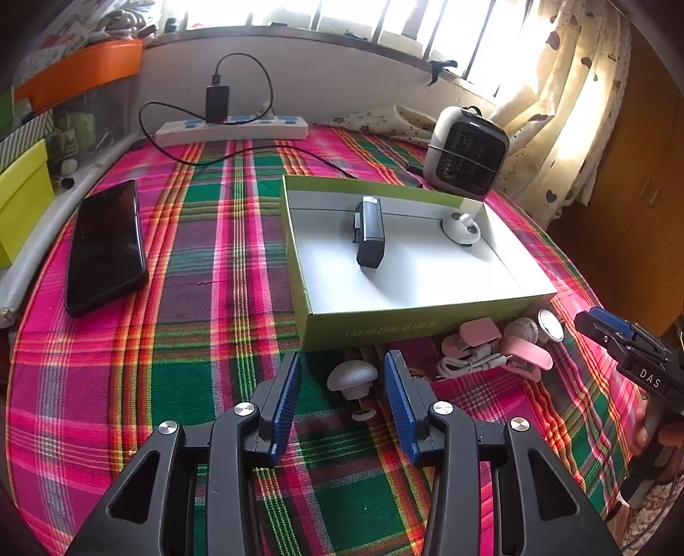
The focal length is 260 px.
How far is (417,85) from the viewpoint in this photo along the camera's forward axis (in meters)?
0.475

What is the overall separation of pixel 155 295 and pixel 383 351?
15.2 centimetres

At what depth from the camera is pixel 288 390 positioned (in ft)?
0.306

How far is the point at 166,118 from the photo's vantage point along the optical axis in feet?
1.224

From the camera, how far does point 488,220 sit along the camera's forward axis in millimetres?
273

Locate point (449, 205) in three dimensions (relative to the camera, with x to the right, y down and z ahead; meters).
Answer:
(0.123, -0.097, 0.270)

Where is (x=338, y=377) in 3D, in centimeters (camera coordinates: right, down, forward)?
(-0.1, 4.0, 11.9)

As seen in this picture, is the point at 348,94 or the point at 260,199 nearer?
the point at 260,199

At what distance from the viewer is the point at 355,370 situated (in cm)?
12.0

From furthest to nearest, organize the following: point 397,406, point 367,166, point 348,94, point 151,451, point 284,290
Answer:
point 348,94 → point 367,166 → point 284,290 → point 397,406 → point 151,451

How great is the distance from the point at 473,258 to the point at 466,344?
13.5 centimetres

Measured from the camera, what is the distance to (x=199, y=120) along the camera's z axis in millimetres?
321

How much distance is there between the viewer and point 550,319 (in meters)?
0.171

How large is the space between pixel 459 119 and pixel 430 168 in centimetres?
8.8

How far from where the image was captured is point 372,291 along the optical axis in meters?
0.184

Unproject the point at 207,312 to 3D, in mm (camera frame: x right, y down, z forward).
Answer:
(-81, 13, 146)

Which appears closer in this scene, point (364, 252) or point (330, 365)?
point (330, 365)

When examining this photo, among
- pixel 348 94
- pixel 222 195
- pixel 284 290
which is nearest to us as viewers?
pixel 284 290

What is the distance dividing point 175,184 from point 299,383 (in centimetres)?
25.3

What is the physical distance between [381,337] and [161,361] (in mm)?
128

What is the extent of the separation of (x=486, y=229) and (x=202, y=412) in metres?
0.326

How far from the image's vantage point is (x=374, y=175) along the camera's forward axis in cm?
32.9
